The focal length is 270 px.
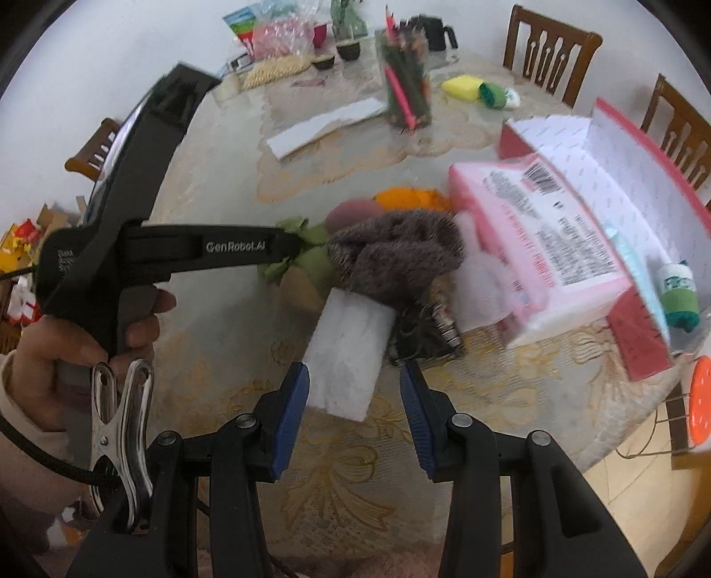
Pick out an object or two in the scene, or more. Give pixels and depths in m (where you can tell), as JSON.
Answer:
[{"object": "green-and-white roll", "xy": [677, 293]}, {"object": "red box", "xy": [640, 351]}, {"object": "pink packet", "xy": [546, 240], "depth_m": 0.134}]

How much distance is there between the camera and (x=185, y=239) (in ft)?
0.30

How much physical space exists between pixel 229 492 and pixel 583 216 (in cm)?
24.2

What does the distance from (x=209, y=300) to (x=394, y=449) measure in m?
0.21

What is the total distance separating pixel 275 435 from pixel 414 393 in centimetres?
5.2

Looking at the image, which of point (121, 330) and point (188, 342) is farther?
point (188, 342)

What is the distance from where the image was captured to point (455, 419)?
0.08 metres

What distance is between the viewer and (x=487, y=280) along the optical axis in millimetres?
135

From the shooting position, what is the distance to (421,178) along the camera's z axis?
0.25 meters

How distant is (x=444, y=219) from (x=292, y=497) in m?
0.21

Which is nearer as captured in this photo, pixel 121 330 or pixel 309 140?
pixel 121 330

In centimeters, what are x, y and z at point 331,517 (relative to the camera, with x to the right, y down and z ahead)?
(-1.7, 14.8, 14.1)

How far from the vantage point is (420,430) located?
3.24 inches

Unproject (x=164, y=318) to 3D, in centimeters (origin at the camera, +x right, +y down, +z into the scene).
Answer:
(-20.5, 2.1, 24.1)

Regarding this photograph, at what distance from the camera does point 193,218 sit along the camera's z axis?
303 mm

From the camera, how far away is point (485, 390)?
0.527 ft

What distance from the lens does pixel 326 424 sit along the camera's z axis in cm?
17.1

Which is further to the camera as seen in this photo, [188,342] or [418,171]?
[418,171]
